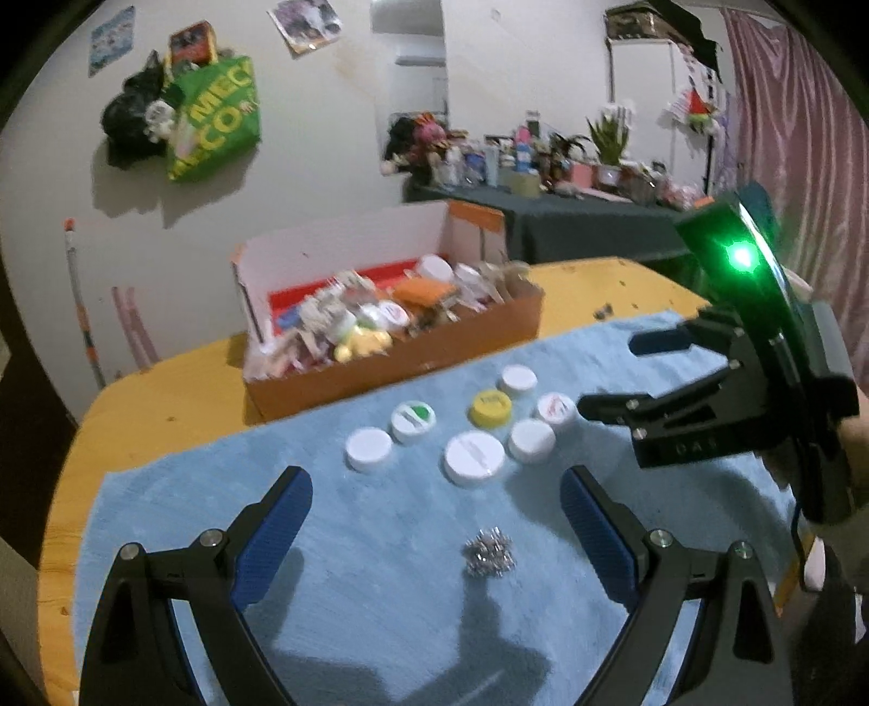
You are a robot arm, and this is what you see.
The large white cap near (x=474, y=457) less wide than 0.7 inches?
no
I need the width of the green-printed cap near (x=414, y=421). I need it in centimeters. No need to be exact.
3 centimeters
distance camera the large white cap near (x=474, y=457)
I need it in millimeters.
202 millimeters
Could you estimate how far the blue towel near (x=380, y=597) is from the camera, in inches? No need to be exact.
6 inches
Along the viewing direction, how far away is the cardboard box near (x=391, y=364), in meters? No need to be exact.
0.26 meters
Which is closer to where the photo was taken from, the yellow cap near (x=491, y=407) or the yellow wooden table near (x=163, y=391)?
the yellow cap
